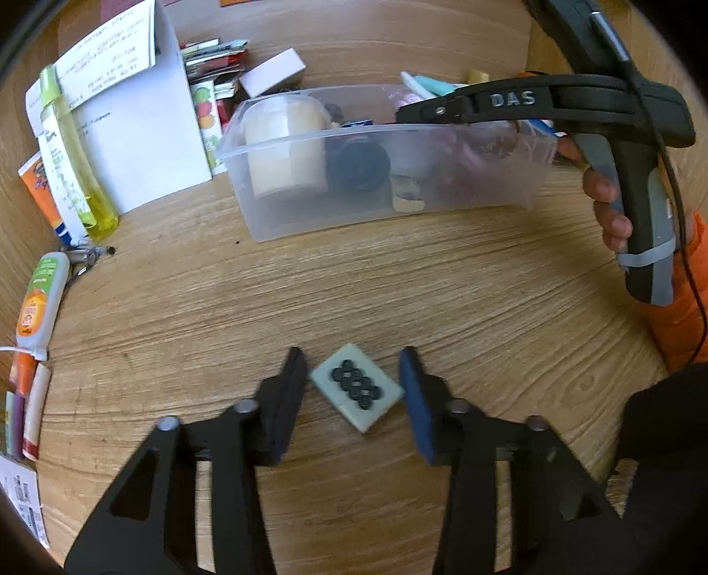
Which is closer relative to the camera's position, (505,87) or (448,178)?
(505,87)

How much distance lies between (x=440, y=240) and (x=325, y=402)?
134 millimetres

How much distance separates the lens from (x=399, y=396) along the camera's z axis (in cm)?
10.5

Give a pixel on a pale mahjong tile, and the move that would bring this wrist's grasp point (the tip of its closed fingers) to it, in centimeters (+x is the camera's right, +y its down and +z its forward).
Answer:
(356, 394), offset (0.1, 1.0, -2.4)

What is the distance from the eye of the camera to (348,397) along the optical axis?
0.11 meters

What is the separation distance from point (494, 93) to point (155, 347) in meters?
0.22

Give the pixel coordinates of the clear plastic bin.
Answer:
[310,221]

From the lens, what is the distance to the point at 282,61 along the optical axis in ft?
0.72

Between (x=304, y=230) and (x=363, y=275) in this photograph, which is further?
(x=304, y=230)

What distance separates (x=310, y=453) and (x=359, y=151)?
0.524 feet

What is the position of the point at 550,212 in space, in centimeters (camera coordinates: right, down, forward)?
(20.3, -7.7, 22.1)

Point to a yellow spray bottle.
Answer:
[75, 177]

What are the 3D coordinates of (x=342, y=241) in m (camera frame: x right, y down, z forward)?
(-0.008, -0.031, 0.185)

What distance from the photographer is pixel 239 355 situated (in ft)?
0.43

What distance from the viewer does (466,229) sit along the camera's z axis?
195mm

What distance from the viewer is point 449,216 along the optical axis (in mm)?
205

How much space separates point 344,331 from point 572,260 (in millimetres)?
201

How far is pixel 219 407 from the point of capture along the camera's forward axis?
0.369 ft

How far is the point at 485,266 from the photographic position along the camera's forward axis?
6.70 inches
